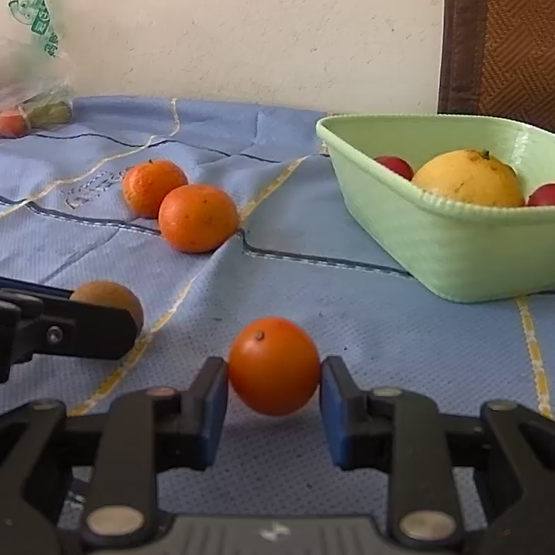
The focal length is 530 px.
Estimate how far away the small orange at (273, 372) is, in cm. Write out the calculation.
Physical size ≈ 2.8 cm
Endpoints: (273, 316), (273, 416)
Size in pixels = 416 − 316 = 100 px
Depth = focal length × physical size ÷ size in pixels = 530 × 2.8 ÷ 100 = 14.8 cm
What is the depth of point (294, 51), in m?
0.494
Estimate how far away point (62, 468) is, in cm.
8.1
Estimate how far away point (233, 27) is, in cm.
50.2
